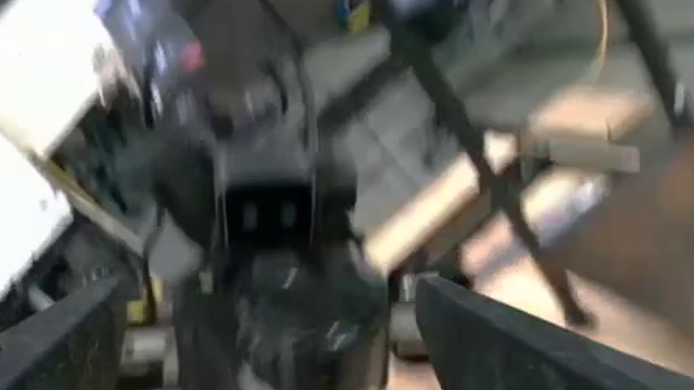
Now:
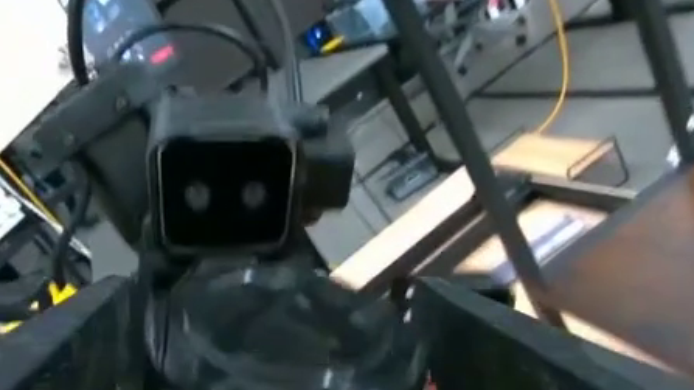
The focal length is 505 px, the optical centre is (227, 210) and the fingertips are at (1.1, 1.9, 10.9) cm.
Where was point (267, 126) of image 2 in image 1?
[295, 171]
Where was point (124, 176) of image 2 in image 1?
[192, 198]
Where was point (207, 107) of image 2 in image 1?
[252, 158]
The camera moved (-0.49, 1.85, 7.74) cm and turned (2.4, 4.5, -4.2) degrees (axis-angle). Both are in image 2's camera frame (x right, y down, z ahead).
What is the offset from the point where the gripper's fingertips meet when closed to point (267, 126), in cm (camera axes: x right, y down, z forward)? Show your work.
Match in image 1: (295, 171)
Lens distortion: small
With the camera's turn undone = (295, 171) rotated by (-2.4, -4.5, 4.2) degrees = (257, 196)
Disparity in y = 196 − 126 = 70 px
Pixels from centre = 196 − 210 = -14 px
Depth = (focal length × move down − pixels from centre × move ahead) ÷ disparity = (505 × 1.85 − (-14) × 7.74) ÷ 70 = (934.25 − (-108.36)) ÷ 70 = 1042.61 ÷ 70 = 14.9 cm
Right of the camera = (x − centre x) × depth ÷ focal length = (267 − 227) × 14.9 ÷ 505 = 1.2 cm
Down from the camera = (y − centre y) × depth ÷ focal length = (126 − 210) × 14.9 ÷ 505 = -2.5 cm
From the fingertips = (right, down, depth) − fingertips = (1.2, -2.5, 14.9) − (1.1, 1.9, 10.9) = (0.1, -4.4, 4.0) cm
Between the fingers? no
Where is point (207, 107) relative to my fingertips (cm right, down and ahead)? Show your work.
Match in image 1: (252, 158)
Lens distortion: small
With the camera's turn undone = (252, 158) rotated by (-2.4, -4.5, 4.2) degrees = (215, 180)
Disparity in y = 180 − 107 = 73 px
Pixels from centre = 180 − 210 = -30 px
Depth = (focal length × move down − pixels from centre × move ahead) ÷ disparity = (505 × 1.85 − (-30) × 7.74) ÷ 73 = (934.25 − (-232.2)) ÷ 73 = 1166.45 ÷ 73 = 16.0 cm
Right of the camera = (x − centre x) × depth ÷ focal length = (207 − 227) × 16.0 ÷ 505 = -0.6 cm
Down from the camera = (y − centre y) × depth ÷ focal length = (107 − 210) × 16.0 ÷ 505 = -3.3 cm
From the fingertips = (right, down, depth) − fingertips = (-0.6, -3.3, 16.0) − (1.1, 1.9, 10.9) = (-1.7, -5.2, 5.1) cm
Between the fingers? no
